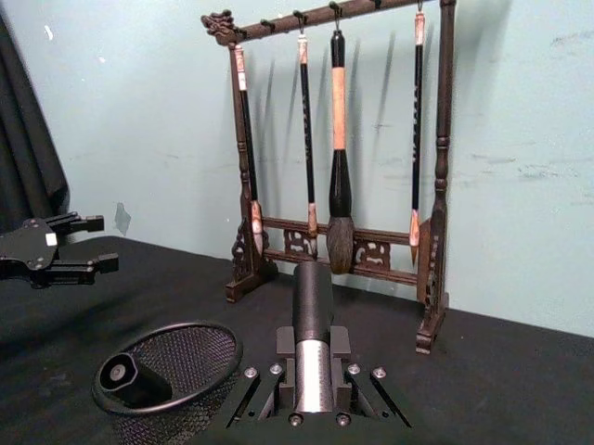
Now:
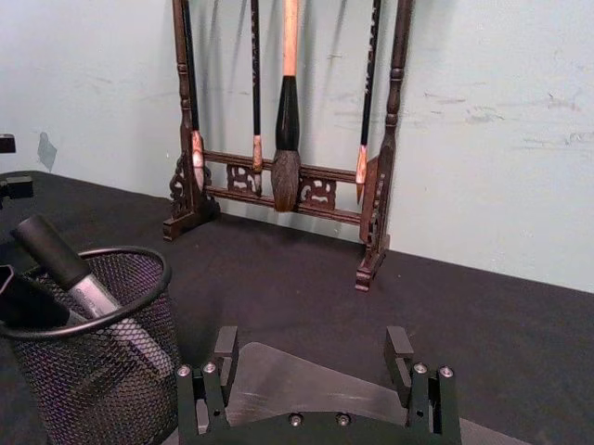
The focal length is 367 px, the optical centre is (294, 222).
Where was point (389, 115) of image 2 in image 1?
[438, 180]
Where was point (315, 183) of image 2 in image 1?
[369, 245]
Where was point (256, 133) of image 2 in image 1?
[311, 201]
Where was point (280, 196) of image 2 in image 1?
[336, 259]
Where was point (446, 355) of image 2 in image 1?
[523, 429]
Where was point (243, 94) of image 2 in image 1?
[296, 162]
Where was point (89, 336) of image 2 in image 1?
[176, 412]
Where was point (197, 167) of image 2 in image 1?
[256, 233]
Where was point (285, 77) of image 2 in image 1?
[336, 150]
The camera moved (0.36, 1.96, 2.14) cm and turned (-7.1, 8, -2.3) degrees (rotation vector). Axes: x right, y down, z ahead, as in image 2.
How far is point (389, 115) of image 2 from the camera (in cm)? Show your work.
Match in image 1: (438, 180)
Lens distortion: small
With the camera's turn undone = (438, 180) rotated by (7.1, -8, 2.3) degrees = (386, 141)
Parallax in y = 141 - 115 = 26 px
Pixels from centre = 141 - 222 = -81 px
Depth = (focal length × move down - pixels from centre × move ahead) / parallax = (367 × 1.96 - (-81) × 2.14) / 26 = (719.32 - (-173.34)) / 26 = 892.66 / 26 = 34.3 cm
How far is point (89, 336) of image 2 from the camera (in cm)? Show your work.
Match in image 1: (176, 412)
Lens distortion: small
With the camera's turn undone = (176, 412) rotated by (7.1, -8, 2.3) degrees = (118, 361)
Parallax in x = 118 - 89 = 29 px
Pixels from centre = 118 - 294 = -176 px
Depth = (focal length × move right - pixels from centre × move ahead) / parallax = (367 × 0.36 - (-176) × 2.14) / 29 = (132.12 - (-376.64)) / 29 = 508.76 / 29 = 17.5 cm
